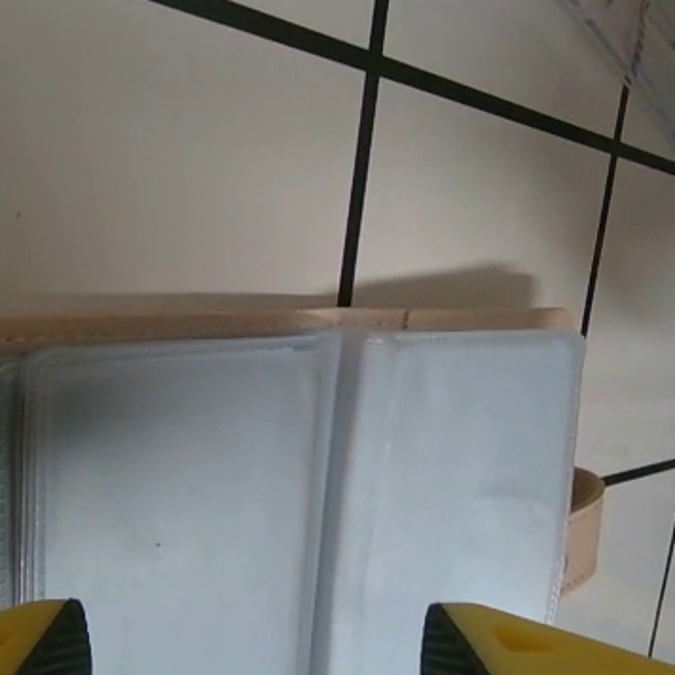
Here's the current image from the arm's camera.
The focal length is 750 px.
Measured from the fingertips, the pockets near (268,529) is 40 millimeters away.
